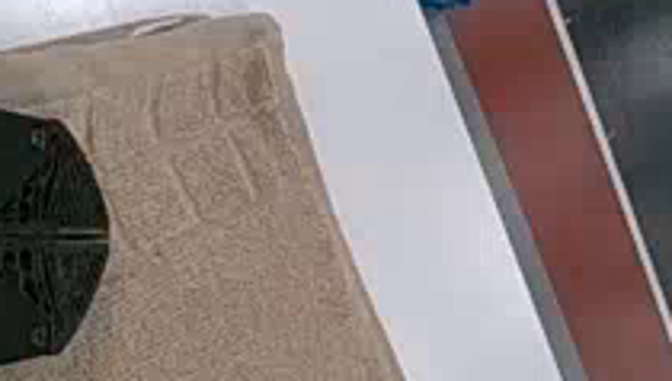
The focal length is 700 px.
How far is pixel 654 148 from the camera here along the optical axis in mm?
3389

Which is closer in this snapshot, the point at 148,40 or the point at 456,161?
the point at 148,40

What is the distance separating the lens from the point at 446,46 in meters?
2.086

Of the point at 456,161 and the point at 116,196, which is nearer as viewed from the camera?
the point at 116,196

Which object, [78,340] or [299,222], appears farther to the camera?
[299,222]

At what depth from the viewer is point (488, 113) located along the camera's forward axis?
2.171 meters

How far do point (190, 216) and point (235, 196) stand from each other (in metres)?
0.023

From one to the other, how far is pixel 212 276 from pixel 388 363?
10.0cm

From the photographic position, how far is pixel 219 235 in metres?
0.256

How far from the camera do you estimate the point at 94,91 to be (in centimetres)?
23.2

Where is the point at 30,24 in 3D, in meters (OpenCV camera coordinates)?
(-0.102, -0.055, 0.234)

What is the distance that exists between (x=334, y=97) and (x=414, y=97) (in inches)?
2.55

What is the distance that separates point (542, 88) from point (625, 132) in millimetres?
797

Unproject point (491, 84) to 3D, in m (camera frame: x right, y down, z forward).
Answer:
(0.497, -0.336, 2.245)

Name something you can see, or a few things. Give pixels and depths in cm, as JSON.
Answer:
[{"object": "towel", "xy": [219, 321], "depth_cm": 24.7}]

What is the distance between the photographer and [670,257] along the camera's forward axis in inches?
125.39

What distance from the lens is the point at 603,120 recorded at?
2952 mm

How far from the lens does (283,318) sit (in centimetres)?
26.8
